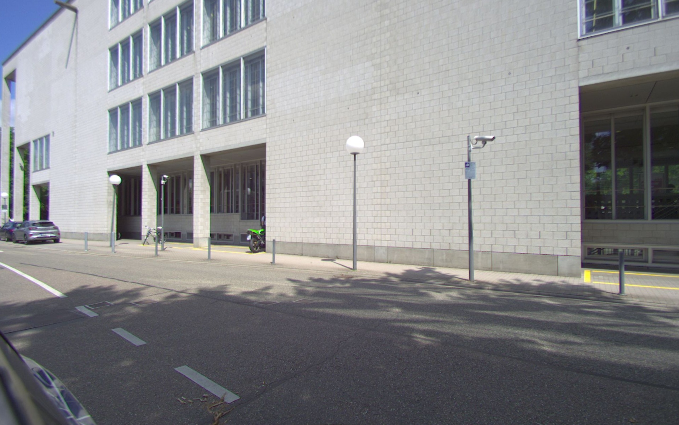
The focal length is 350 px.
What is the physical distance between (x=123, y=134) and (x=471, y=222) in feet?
78.1

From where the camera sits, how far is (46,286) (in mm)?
7720

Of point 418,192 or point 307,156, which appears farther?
point 307,156

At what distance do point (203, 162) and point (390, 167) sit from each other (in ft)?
36.0

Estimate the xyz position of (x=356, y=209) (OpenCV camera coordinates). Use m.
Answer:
(0.80, -0.07, 12.66)

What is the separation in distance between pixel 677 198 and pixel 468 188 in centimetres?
748

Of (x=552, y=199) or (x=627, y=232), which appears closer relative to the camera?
(x=552, y=199)

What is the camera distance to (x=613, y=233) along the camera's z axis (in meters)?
10.5

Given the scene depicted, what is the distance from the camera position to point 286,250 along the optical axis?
14.6 meters

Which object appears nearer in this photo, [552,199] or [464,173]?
[552,199]

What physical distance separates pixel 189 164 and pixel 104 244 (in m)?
6.64

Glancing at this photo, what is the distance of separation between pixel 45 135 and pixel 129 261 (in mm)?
28358

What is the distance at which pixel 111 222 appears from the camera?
24.7 m

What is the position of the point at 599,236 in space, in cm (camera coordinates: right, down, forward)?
(805, 73, 1072)

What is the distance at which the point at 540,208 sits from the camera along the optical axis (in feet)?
30.8

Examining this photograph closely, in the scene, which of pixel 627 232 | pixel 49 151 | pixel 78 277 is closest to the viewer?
pixel 78 277

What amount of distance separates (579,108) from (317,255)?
9.21 m

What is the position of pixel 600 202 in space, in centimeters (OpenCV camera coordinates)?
(834, -26, 1104)

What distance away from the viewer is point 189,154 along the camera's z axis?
1883 cm

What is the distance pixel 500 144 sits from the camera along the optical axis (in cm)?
996

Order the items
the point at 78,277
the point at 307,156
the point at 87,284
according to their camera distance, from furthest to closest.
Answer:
1. the point at 307,156
2. the point at 78,277
3. the point at 87,284

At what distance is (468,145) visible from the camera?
34.3ft

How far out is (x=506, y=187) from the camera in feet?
32.3
